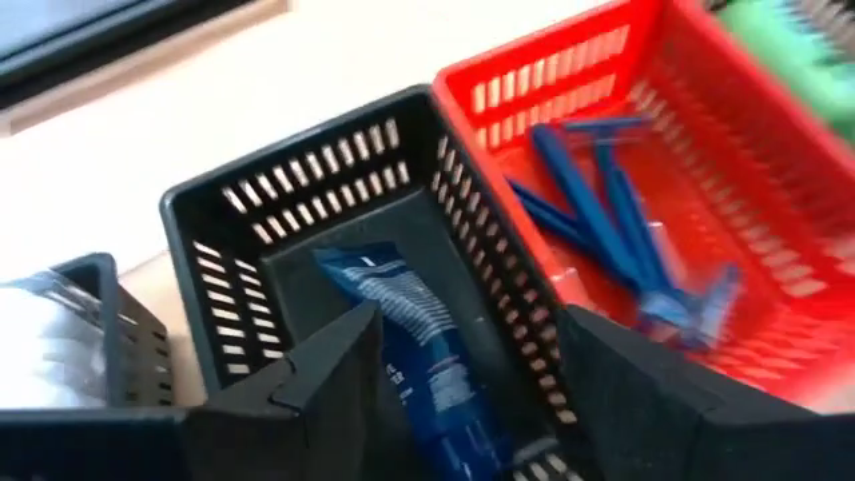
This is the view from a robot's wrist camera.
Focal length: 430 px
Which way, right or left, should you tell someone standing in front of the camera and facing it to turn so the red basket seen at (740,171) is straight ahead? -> Left
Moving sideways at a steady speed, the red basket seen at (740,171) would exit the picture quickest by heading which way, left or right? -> Right
